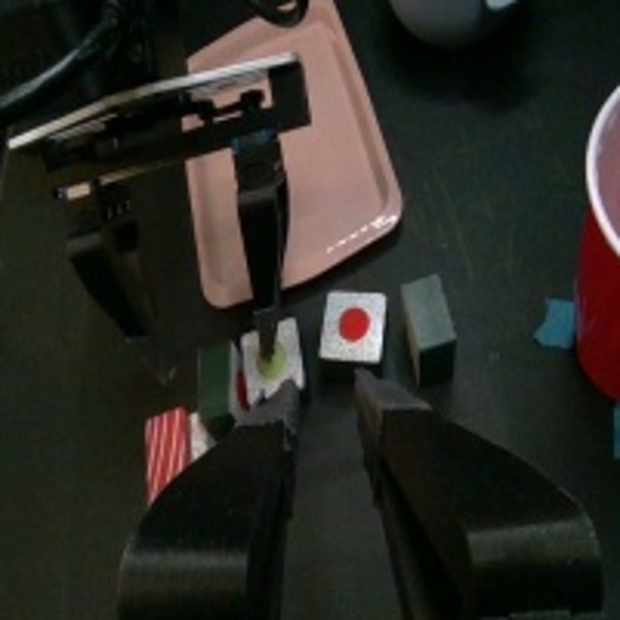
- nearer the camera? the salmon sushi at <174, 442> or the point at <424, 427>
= point at <424, 427>
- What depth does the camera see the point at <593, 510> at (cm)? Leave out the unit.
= 25.1
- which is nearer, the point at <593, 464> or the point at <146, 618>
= point at <146, 618>
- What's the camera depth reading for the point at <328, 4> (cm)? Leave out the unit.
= 46.2
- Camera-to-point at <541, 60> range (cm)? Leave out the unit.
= 39.1
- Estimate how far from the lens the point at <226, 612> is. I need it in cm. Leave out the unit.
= 6.8
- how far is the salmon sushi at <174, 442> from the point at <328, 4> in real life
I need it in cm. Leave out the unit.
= 34.0
